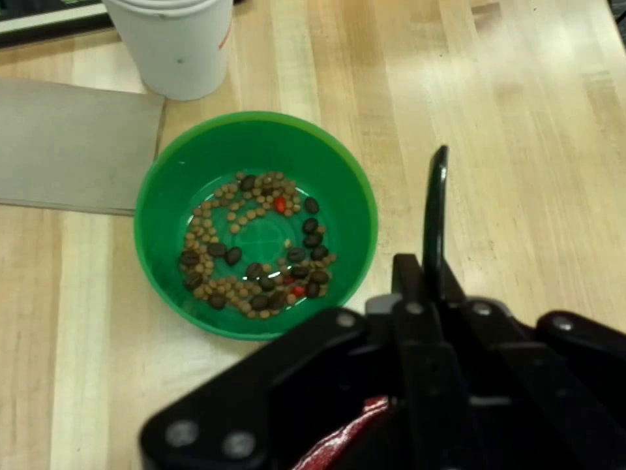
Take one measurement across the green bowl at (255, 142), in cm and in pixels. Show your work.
Real size: about 12.1 cm
Edge pixels: (146, 275), (361, 170)
Size in the image = sqrt((361 - 146)^2 + (275 - 170)^2) = 239 px
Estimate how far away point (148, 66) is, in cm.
28.4
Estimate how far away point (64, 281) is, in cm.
27.3
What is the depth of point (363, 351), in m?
0.12
